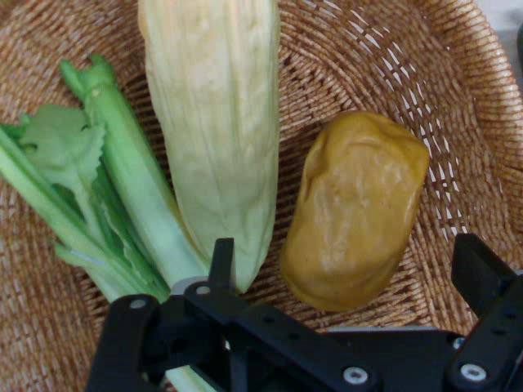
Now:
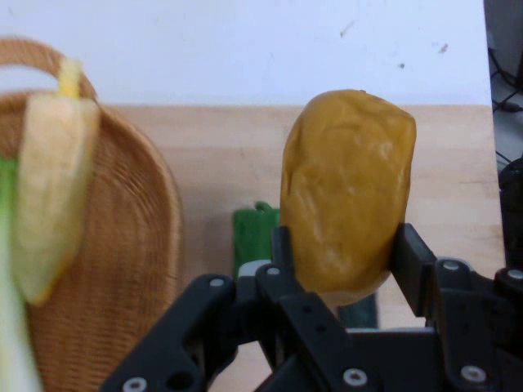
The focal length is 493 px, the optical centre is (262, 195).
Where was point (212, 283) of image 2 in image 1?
on the gripper
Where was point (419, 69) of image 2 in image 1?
out of view
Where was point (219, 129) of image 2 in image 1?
out of view
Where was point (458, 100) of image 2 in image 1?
out of view
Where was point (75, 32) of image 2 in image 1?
out of view
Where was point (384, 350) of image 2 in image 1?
on the gripper
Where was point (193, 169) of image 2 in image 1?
out of view
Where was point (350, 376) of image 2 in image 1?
on the gripper
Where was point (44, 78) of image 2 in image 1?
out of view
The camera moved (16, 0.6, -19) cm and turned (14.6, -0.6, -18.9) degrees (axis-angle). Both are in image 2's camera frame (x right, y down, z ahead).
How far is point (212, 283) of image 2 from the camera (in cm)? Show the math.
In image 1: it moves with the camera, so can't triangulate
Depth ≈ 14.2 cm
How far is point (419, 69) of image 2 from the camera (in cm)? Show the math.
In image 1: out of view, so can't triangulate
Depth ≈ 48.6 cm
